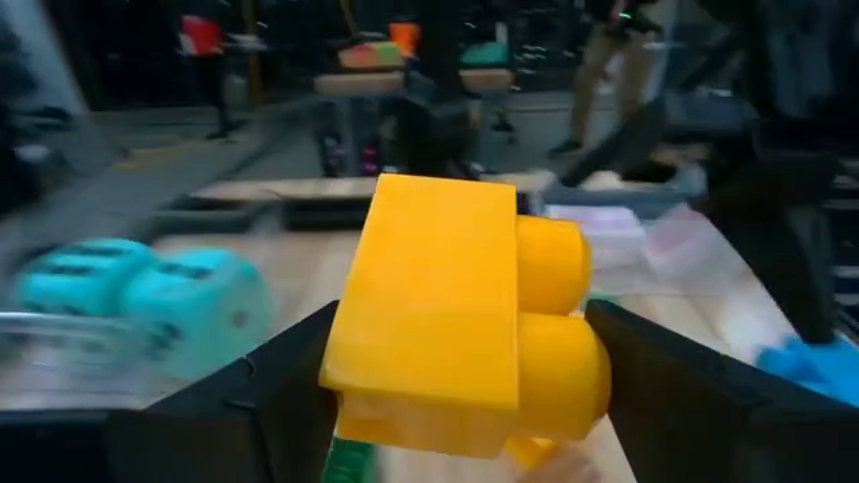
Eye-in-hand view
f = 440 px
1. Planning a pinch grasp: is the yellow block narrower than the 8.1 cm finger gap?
Yes.
